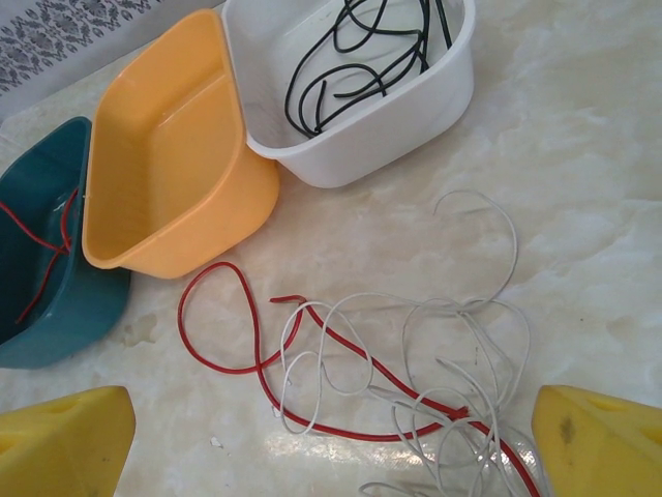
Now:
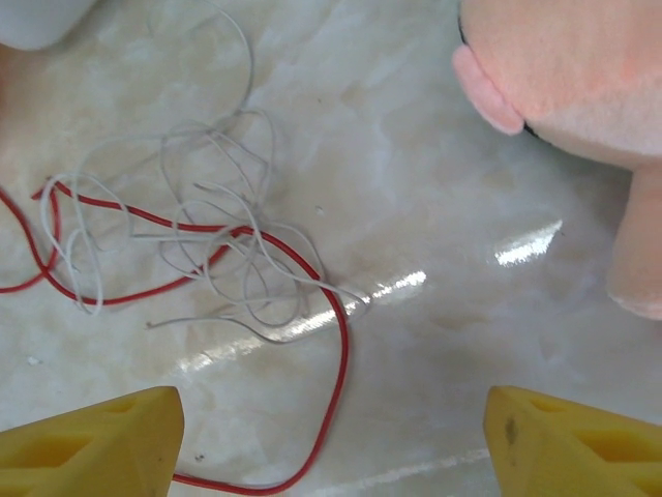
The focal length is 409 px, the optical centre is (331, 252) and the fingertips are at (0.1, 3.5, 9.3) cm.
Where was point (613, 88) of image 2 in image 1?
out of view
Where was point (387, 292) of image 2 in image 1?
out of view
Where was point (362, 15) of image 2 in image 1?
[649, 255]
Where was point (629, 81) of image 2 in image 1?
out of view
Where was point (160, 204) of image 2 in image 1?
[386, 353]
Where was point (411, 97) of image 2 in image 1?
out of view
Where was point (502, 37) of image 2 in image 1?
out of view
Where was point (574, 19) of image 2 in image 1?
out of view
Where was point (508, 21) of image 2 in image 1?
out of view
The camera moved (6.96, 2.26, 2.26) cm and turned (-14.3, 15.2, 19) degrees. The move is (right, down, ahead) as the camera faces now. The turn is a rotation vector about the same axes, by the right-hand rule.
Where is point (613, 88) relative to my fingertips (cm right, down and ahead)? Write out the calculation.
Same point in image 1: out of view, so can't triangulate
Depth: about 10.0 cm
Right of the camera: about 7.0 cm
Down from the camera: about -4.1 cm
From the fingertips = (right, down, depth) - fingertips = (7.0, -4.1, 10.0) - (0.1, 3.5, 9.3) = (6.9, -7.6, 0.7) cm
Between the fingers? no
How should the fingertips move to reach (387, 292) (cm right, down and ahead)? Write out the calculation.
Same point in image 1: out of view, so can't triangulate
Depth: about 18.6 cm
Right of the camera = (x - centre x) * depth / focal length = (387 - 331) * 18.6 / 409 = 2.5 cm
Down from the camera = (y - centre y) * depth / focal length = (292 - 252) * 18.6 / 409 = 1.8 cm
From the fingertips = (right, down, depth) - fingertips = (2.5, 1.8, 18.6) - (0.1, 3.5, 9.3) = (2.4, -1.7, 9.3) cm
Between the fingers? no
